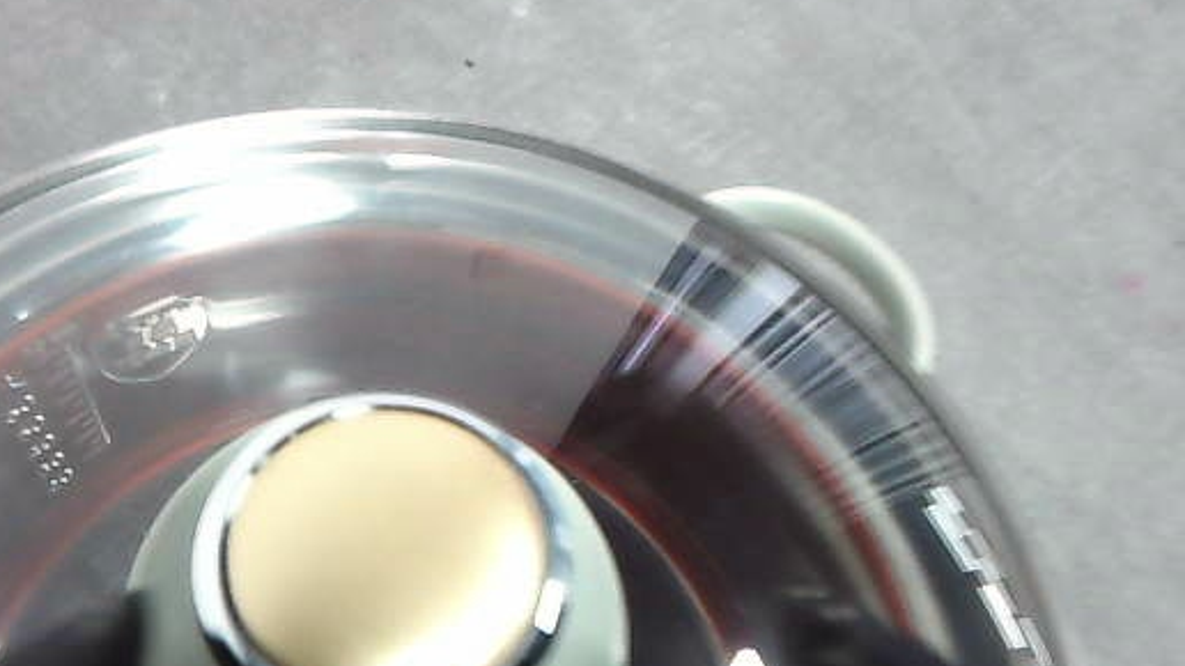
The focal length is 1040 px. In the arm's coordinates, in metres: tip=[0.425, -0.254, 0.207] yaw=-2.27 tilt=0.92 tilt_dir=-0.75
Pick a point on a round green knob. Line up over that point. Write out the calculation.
Round green knob: at (380, 634)
Going straight down, the gripper lands at: (466, 618)
Error right in the image ≈ -0.011 m
Error up in the image ≈ -0.003 m
Image right, in the arm's axes = (cos(yaw), sin(yaw)) = (cos(-2.27), sin(-2.27)) = (-0.644, -0.765)
Image up, in the arm's axes = (-sin(yaw), cos(yaw)) = (0.765, -0.644)
Move = error right × image right + error up × image up = -0.011 × (-0.644, -0.765) + (-0.003) × (0.765, -0.644) = (0.005, 0.010) m
New position = tip + move = (0.425, -0.254) + (0.005, 0.010) = (0.430, -0.244) m
Length of the move = √(0.005² + 0.010²) = 0.011 m
Lined up to begin with (within 0.02 m)? 0.011 < 0.02, so yes
